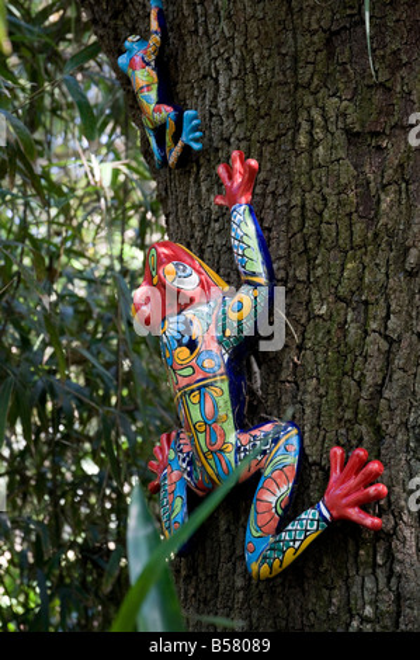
1. Let's figure out how wide the climbing frog figure at (218, 392) is. [centimeters]
Around 25.4 cm across.
2. Judging by the image, how wide do you think the sunlit leaf at (138, 558) is? [centimeters]
I'd put it at 3.3 cm.
3. Estimate the actual length of the climbing frog figure at (218, 392). [centimeters]
Looks like 48.9 cm.
4. Give me the direct distance from the sunlit leaf at (138, 558) to the climbing frog figure at (218, 392). [centimeters]
Straight line: 46.0 cm.
5. Is the climbing frog figure at (218, 392) or the green leaf at (170, 549) the nearer one?
The green leaf is in front.
